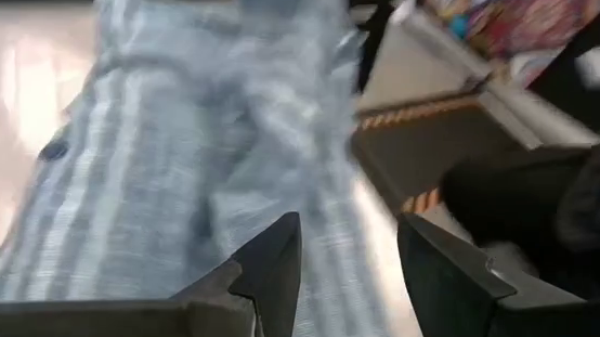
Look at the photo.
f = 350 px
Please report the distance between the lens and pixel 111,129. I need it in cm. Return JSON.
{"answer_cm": 20.5}
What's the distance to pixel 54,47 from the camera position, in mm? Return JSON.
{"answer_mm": 341}
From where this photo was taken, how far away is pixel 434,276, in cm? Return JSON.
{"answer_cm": 7.8}
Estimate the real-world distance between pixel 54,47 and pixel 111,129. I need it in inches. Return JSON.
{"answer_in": 8.1}
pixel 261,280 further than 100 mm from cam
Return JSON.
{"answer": false}
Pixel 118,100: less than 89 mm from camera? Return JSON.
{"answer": false}
